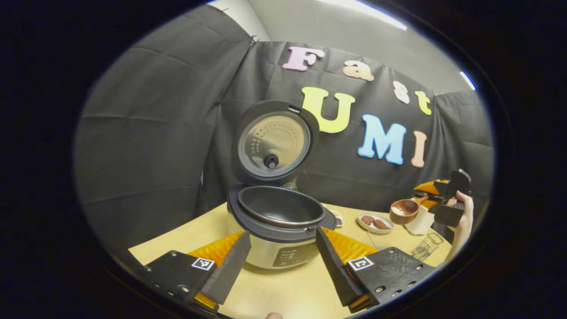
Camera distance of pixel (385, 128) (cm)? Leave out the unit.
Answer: 75.6
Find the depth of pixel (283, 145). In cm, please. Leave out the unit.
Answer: 40.7
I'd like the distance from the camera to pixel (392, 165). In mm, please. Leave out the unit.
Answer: 766
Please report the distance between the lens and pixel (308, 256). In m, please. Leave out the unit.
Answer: 0.223
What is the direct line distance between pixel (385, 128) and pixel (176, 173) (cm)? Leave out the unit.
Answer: 132.9
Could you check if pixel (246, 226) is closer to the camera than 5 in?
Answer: Nope.
